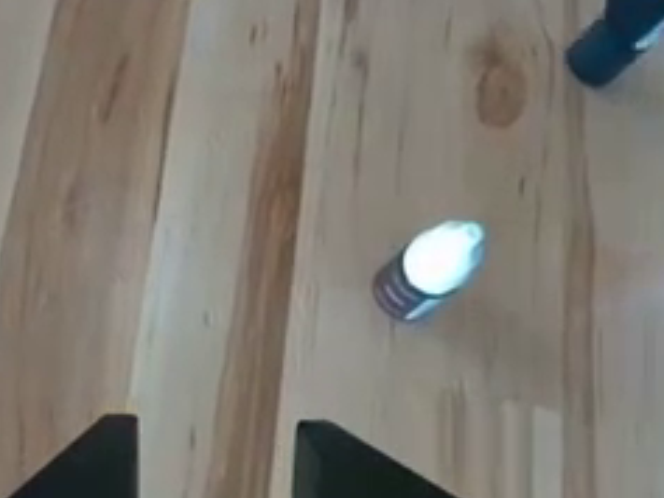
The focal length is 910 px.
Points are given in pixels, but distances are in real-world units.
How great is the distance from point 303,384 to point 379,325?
3.1 cm

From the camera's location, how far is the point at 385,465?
0.093m

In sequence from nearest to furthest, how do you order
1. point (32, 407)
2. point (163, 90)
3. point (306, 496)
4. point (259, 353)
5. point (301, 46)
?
point (306, 496)
point (32, 407)
point (259, 353)
point (163, 90)
point (301, 46)

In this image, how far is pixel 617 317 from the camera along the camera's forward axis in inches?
12.32

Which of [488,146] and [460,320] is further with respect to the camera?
[488,146]

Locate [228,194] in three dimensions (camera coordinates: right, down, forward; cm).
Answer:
(-3.3, -1.7, 28.6)

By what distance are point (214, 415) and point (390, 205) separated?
0.092 meters

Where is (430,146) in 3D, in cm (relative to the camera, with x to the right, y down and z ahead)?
(3.0, -3.3, 31.6)

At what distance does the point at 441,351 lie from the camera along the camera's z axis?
0.289 metres

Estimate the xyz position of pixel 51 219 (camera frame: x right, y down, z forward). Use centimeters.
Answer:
(-8.4, -0.9, 26.5)

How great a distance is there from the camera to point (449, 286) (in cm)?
26.6

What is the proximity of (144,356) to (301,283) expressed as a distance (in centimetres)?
5.4

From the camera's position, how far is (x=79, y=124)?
0.279 metres

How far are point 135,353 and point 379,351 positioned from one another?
0.244 feet

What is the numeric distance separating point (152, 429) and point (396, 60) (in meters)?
0.154

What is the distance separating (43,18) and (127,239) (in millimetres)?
82

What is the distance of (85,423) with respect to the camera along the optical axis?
246 millimetres

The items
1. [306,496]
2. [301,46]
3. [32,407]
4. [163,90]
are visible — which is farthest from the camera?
[301,46]

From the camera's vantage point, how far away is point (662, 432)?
302mm

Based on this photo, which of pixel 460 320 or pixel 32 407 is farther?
pixel 460 320

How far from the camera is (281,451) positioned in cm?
26.1

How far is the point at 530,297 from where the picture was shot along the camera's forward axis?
1.004ft
